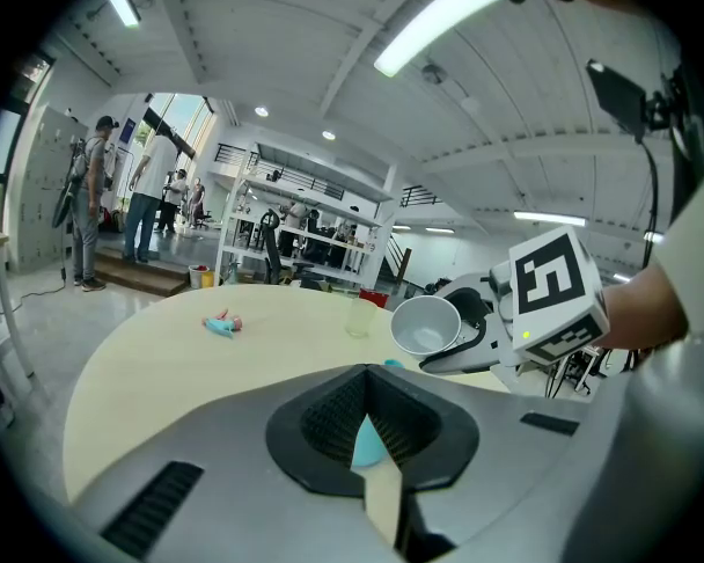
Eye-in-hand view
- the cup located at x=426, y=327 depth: 210 millimetres
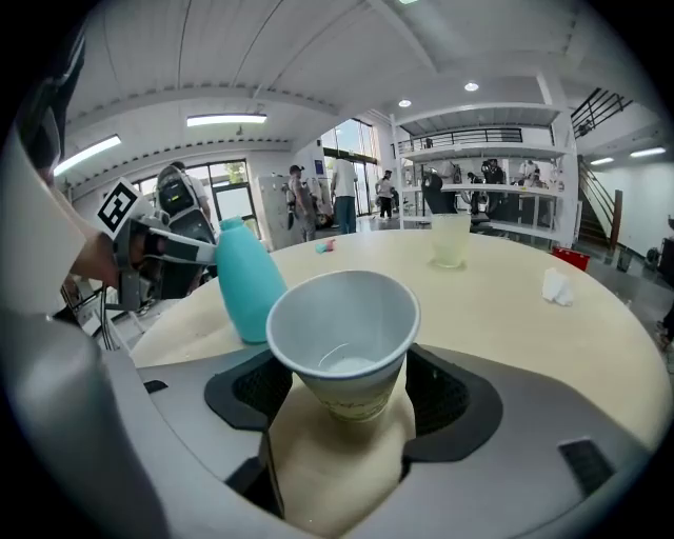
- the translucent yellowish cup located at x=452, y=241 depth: 264 millimetres
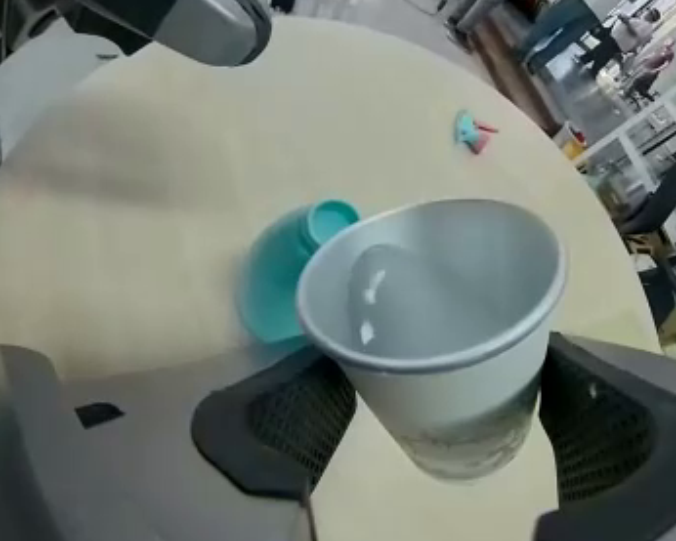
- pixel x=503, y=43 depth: 2100 millimetres
